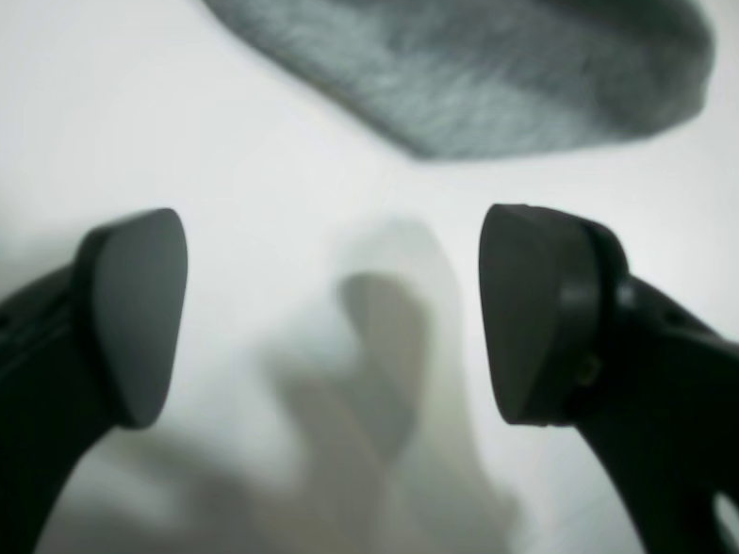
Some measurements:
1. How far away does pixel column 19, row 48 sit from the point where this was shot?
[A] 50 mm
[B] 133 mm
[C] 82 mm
B
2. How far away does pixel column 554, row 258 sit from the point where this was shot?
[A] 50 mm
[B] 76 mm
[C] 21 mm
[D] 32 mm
B
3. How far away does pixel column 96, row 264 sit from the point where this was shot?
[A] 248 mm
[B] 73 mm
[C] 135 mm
B
